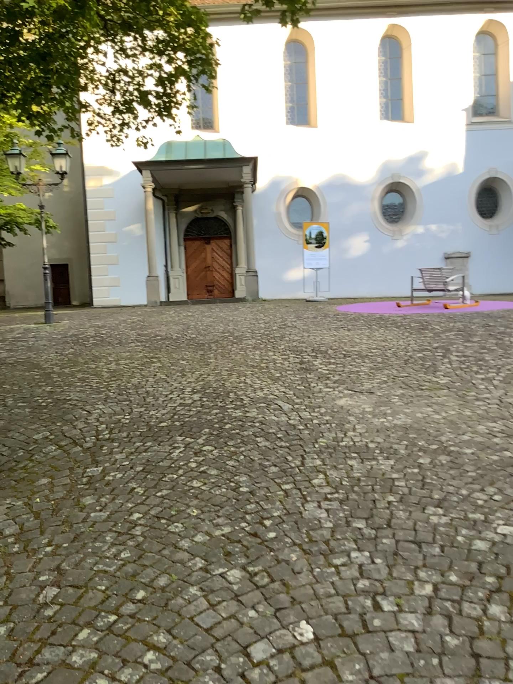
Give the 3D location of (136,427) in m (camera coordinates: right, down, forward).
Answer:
(-0.93, 0.73, 4.42)

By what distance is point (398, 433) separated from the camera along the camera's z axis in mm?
3928

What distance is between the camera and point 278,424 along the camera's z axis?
4.31 meters

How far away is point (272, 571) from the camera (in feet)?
7.29

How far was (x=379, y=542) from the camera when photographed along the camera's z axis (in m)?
2.41

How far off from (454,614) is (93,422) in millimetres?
3394

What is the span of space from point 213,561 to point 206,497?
67cm

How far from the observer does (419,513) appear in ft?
8.74

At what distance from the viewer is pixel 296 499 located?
9.53ft

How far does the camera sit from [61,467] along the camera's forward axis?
144 inches

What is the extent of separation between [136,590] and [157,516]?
666mm

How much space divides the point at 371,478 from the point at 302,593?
3.87ft

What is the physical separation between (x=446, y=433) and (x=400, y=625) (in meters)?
2.18

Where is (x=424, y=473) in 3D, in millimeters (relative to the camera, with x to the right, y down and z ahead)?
(943, 770, 3154)

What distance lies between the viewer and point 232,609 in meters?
1.99

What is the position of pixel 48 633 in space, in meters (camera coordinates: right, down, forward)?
(-0.71, 1.02, 1.93)

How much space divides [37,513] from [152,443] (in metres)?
1.11

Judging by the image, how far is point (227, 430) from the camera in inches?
166
